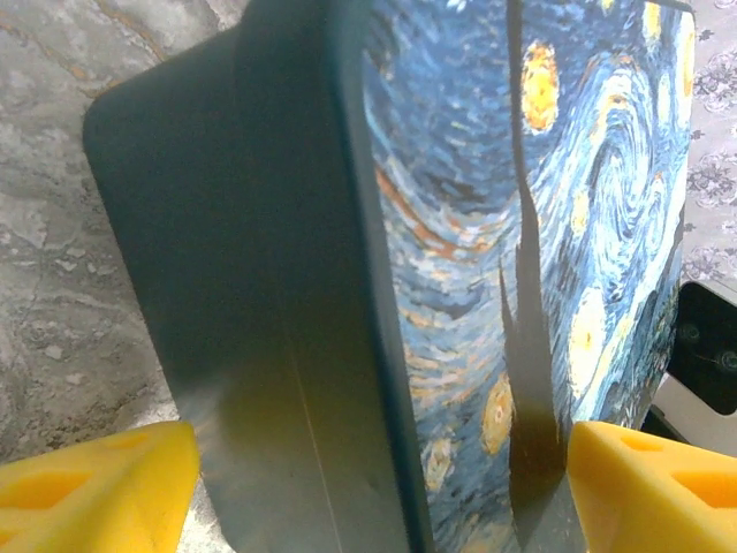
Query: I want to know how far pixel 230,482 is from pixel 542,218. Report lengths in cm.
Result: 8.4 cm
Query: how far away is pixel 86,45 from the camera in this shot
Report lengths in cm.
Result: 8.6 cm
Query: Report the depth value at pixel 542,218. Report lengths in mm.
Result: 71 mm
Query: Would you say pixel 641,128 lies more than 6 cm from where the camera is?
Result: Yep
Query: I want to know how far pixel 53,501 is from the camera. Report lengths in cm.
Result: 7.1 cm
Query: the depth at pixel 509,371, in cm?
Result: 7.0 cm
